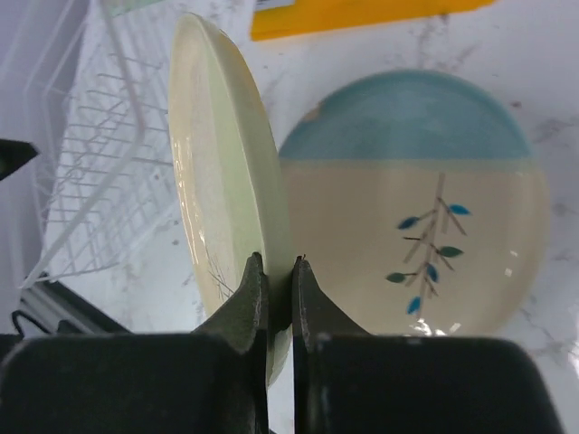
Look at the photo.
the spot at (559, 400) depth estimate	212 millimeters
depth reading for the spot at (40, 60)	682 millimeters
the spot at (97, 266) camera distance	560 millimeters
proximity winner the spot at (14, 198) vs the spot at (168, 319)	the spot at (168, 319)
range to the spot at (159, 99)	504 millimeters
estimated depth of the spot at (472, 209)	208 millimeters
